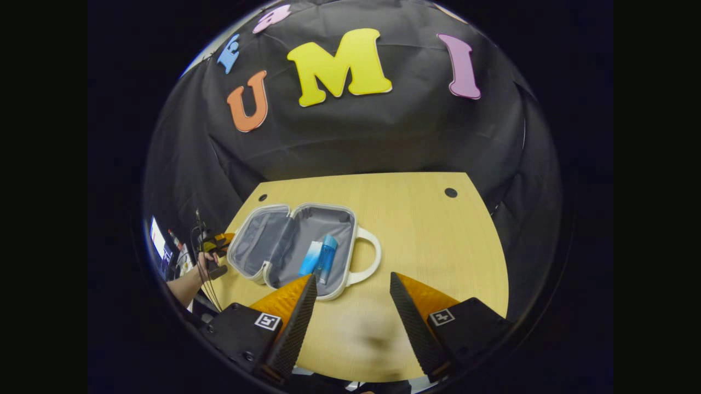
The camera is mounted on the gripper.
[INFO] camera-to-point at (x=336, y=97) distance: 0.554 m
[INFO] depth gap the point at (x=396, y=174) vs the point at (x=308, y=108): 0.169 m
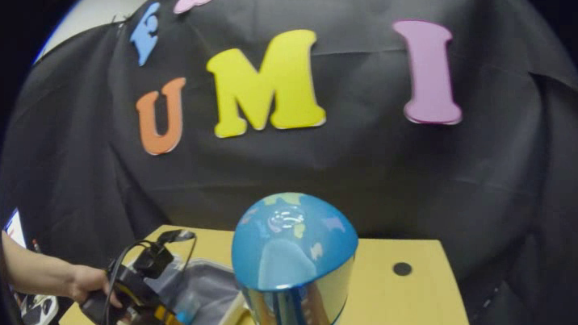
[INFO] camera-to-point at (x=186, y=277) distance: 0.588 m
[INFO] depth gap the point at (x=396, y=45) vs the point at (x=274, y=295): 0.551 m
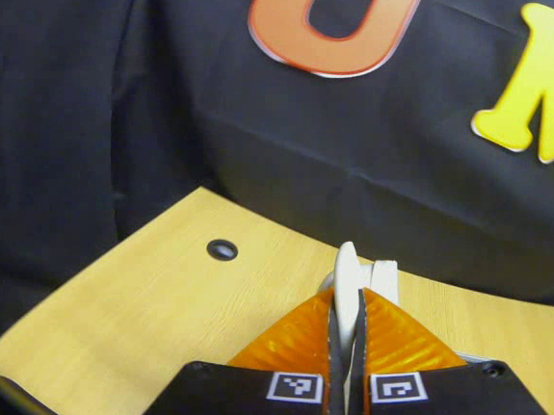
[INFO] camera-to-point at (x=319, y=334) distance: 0.104 m
